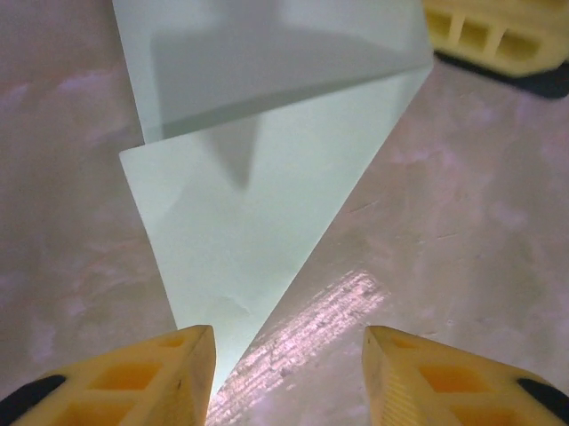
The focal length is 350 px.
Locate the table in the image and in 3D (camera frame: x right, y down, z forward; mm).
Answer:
(329,306), at (20, 41, 153)

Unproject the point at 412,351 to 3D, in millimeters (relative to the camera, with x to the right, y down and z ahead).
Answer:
(27, 30, 75)

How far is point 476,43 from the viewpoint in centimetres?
9.8

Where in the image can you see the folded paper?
(258,98)

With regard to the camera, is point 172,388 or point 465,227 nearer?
point 172,388

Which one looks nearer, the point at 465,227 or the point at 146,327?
the point at 146,327

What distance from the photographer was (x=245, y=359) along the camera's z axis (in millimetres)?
141

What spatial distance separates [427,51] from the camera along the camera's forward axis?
0.10 m

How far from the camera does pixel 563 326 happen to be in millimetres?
197

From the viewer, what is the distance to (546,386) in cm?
6.2

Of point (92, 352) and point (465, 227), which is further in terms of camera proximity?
point (465, 227)

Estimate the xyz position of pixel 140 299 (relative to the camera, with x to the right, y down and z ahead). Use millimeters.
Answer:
(-54, 32, 130)

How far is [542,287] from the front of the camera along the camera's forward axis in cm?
19.4

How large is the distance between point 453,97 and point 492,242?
8.0cm

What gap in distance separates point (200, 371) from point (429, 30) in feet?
0.38

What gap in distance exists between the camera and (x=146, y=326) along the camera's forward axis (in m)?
0.13

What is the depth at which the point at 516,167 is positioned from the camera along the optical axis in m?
0.19

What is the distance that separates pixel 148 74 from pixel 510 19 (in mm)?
120

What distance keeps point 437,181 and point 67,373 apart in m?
0.17
